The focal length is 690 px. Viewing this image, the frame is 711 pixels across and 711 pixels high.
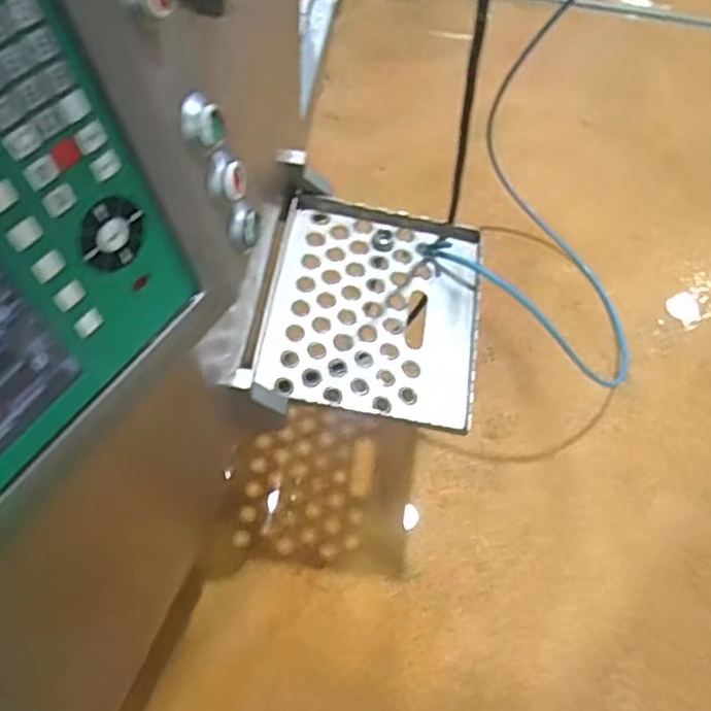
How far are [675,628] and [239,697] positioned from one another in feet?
2.84

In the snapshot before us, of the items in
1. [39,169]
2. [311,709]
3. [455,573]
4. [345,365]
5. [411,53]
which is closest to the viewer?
[39,169]

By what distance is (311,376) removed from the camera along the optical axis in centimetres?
113.2

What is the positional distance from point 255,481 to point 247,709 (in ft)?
1.42

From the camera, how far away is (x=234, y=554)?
138.7 centimetres

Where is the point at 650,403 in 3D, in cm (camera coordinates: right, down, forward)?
(70.4, 11.4, 165.5)

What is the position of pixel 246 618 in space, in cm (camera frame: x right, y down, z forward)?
(-20.9, 50.6, 133.4)

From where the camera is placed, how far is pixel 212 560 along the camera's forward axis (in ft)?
4.50

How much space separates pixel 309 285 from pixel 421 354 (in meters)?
0.23

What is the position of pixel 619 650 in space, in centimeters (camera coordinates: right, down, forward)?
(51.3, 57.3, 134.7)

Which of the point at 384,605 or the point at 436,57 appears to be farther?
the point at 436,57

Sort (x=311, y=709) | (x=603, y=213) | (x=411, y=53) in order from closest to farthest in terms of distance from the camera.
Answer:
(x=311, y=709) < (x=603, y=213) < (x=411, y=53)

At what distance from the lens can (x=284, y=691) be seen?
1.28 m

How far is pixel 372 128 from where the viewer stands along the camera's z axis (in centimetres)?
210.4

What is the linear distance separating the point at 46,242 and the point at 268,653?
1101 mm

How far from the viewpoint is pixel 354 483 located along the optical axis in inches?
58.94

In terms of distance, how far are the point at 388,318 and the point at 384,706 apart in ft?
2.33

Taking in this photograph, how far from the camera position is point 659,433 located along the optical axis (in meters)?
1.62

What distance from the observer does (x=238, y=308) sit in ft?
3.42

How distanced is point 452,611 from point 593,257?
3.570 feet

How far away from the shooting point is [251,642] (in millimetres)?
1314

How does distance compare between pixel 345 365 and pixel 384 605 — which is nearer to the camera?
pixel 345 365
